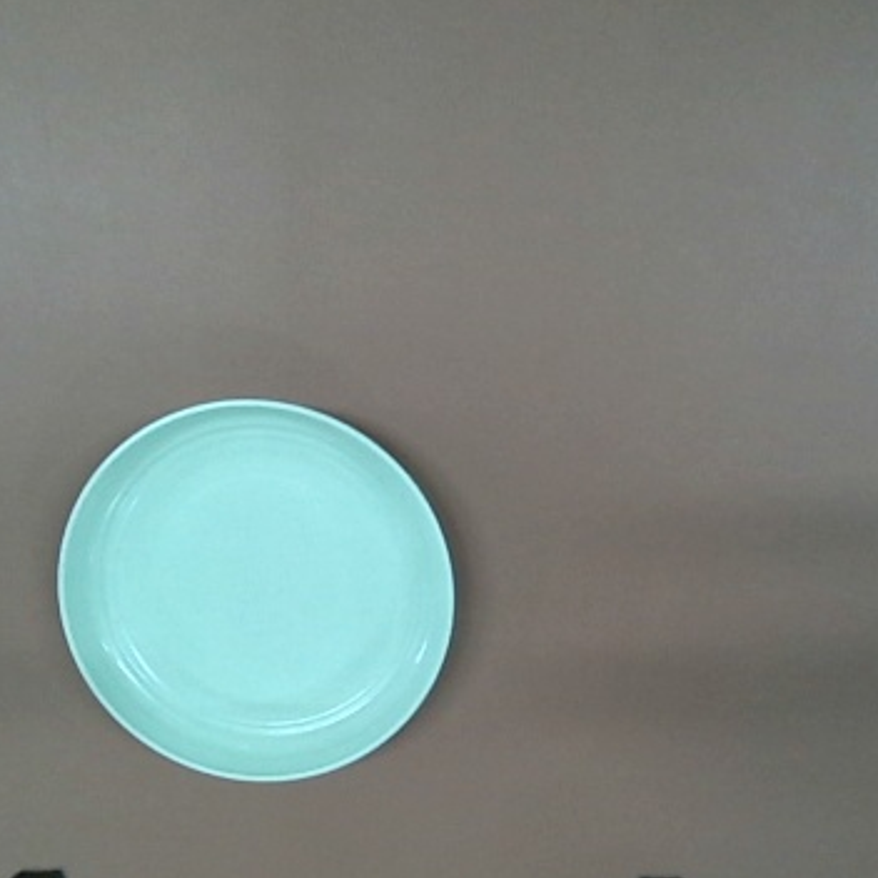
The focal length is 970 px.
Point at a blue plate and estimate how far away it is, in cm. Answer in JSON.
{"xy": [255, 569], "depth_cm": 49.9}
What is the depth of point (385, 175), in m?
0.459
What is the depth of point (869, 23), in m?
0.438
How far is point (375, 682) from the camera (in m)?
0.508
